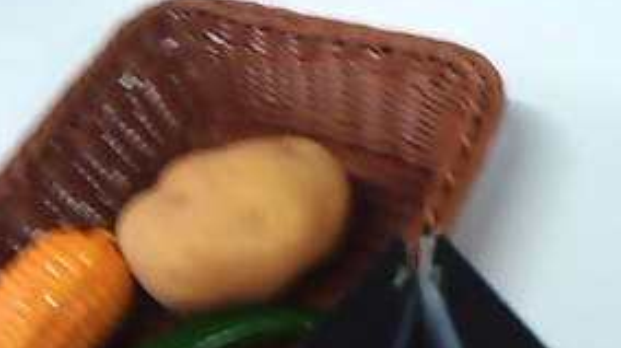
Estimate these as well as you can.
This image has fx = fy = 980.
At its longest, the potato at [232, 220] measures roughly ninety-two millimetres.
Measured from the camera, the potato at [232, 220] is three hundred seventy-five millimetres away.
